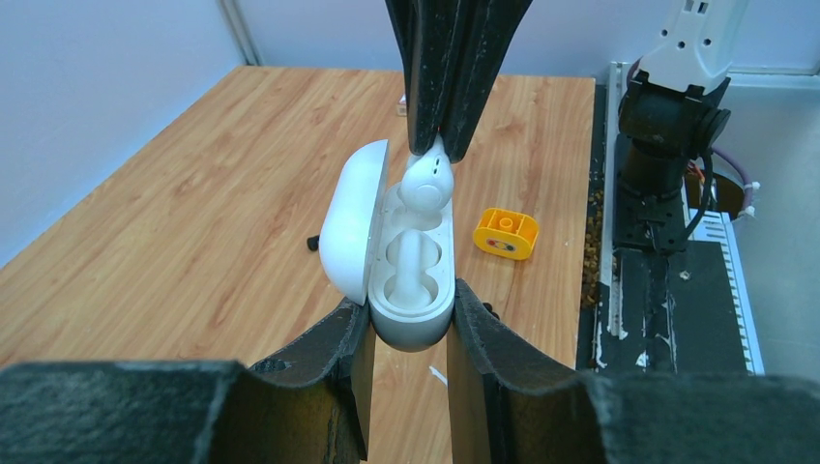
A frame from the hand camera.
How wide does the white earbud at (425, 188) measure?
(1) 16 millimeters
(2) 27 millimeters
1
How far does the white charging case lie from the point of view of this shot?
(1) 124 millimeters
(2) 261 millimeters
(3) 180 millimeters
1
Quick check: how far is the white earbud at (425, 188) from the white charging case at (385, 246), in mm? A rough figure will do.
21 millimeters
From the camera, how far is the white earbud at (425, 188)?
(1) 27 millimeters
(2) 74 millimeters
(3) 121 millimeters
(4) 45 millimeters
3
